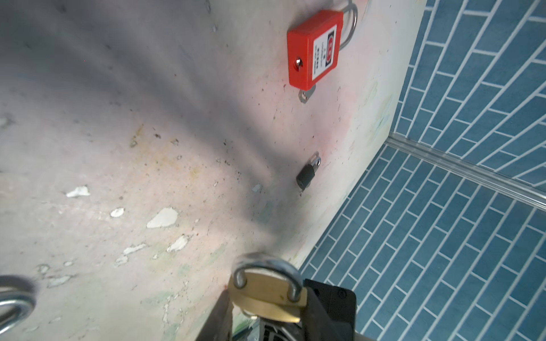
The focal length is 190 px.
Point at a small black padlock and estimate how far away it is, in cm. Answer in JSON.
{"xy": [307, 174], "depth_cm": 28.0}
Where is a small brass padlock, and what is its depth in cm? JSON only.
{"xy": [267, 290], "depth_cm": 9.3}
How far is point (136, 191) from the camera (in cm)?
12.0
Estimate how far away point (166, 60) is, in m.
0.099
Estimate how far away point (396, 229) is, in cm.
65.1
